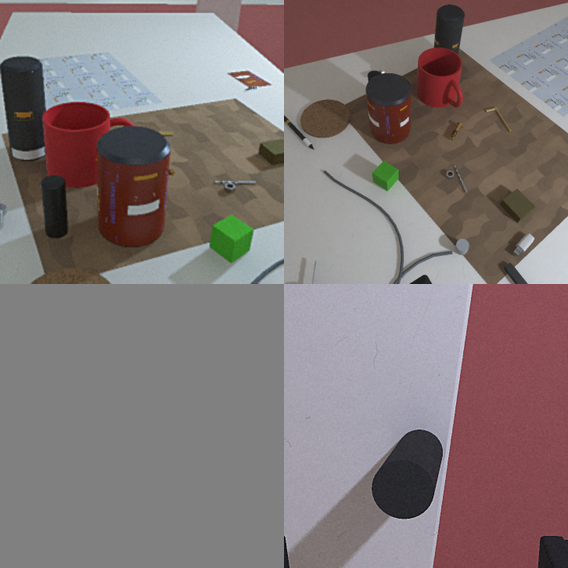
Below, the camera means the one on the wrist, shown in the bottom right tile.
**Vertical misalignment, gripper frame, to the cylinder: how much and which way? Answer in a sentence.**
That's 8 millimeters up, gripper frame.

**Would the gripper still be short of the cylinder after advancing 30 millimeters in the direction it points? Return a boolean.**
True

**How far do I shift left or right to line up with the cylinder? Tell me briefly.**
Estimate: 9 millimeters left.

